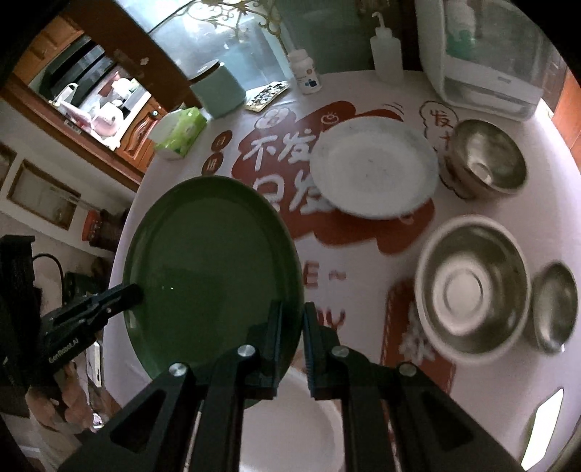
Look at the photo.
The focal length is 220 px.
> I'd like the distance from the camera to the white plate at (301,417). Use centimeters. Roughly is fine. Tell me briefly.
About 22 cm.
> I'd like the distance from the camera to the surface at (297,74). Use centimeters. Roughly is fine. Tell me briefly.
About 35 cm.
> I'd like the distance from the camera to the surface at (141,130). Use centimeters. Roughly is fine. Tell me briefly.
About 106 cm.
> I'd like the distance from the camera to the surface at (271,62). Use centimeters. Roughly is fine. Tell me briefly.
About 43 cm.
